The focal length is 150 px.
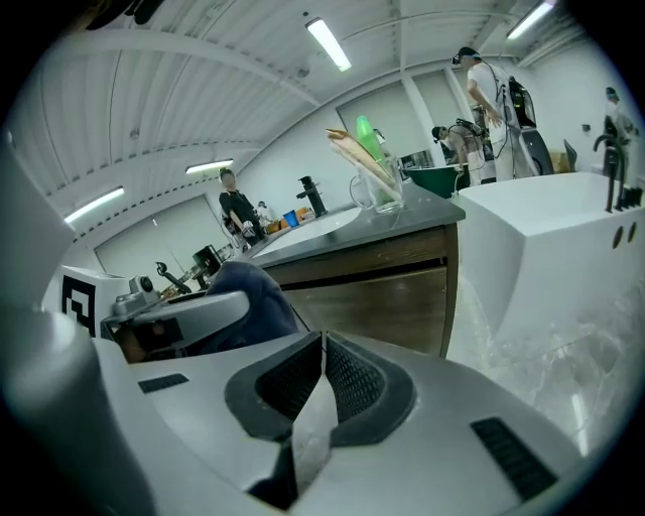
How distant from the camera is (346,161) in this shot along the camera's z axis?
3.159m

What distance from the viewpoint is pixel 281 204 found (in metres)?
4.226

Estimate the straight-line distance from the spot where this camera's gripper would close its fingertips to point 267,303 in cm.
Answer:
5.9

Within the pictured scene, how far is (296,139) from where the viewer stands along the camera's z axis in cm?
320.4

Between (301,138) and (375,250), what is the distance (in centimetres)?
418.1

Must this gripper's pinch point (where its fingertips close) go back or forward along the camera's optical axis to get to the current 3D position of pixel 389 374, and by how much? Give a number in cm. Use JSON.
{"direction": "back", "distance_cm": 5.0}

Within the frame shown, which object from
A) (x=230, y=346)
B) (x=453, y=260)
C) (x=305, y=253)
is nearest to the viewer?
(x=230, y=346)

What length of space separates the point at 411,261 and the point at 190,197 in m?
5.432

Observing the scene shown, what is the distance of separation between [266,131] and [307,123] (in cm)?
106.9

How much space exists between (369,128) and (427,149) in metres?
3.685

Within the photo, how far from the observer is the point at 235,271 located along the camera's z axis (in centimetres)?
12.9

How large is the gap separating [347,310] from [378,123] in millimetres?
3949

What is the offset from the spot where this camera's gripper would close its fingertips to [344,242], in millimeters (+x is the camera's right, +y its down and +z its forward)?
(42, -79, 141)

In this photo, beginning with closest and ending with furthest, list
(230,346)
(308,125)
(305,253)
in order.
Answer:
(230,346) → (305,253) → (308,125)

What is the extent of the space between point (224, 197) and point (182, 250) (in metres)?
2.979

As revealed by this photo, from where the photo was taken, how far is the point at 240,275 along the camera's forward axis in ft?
0.425

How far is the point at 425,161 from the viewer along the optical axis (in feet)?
8.705

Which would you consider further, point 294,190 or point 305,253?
point 294,190

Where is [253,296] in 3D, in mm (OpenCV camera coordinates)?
(-64, 35, 132)

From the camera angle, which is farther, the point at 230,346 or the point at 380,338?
the point at 380,338

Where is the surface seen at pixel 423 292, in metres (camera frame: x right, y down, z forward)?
(0.183, 0.063, 0.245)

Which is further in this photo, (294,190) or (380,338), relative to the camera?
(294,190)

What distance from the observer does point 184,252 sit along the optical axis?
10.825ft

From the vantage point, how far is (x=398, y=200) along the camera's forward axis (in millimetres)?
280

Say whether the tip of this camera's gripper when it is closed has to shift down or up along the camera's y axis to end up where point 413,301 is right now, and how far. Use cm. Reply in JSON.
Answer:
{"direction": "down", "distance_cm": 3.1}

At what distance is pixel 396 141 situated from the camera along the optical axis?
2652mm

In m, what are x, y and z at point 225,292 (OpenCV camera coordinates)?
(-0.087, 0.031, 0.122)
